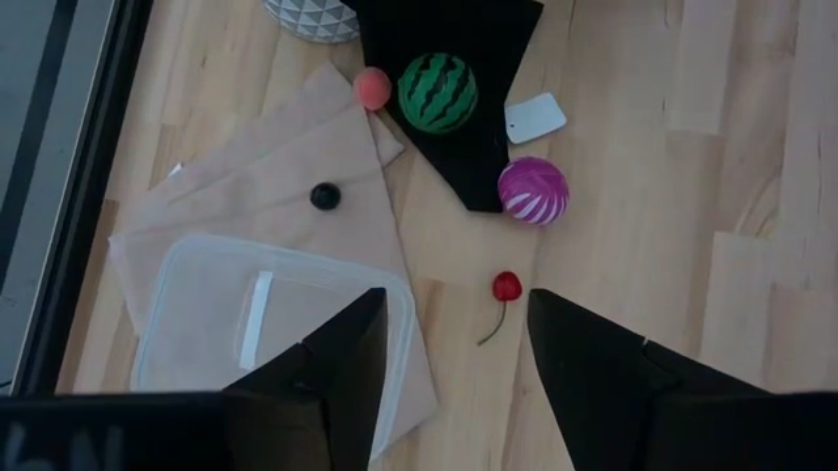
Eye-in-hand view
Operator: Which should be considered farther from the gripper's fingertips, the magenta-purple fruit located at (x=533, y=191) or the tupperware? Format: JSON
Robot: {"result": "tupperware"}
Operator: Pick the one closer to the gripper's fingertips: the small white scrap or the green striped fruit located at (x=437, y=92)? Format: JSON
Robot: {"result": "green striped fruit"}
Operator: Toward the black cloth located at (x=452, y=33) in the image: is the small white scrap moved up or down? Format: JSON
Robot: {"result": "up"}
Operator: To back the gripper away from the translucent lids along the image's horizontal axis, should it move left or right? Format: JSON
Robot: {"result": "right"}
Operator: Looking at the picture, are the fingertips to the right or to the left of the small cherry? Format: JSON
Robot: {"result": "left"}
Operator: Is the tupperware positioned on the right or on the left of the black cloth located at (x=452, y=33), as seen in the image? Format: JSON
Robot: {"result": "left"}
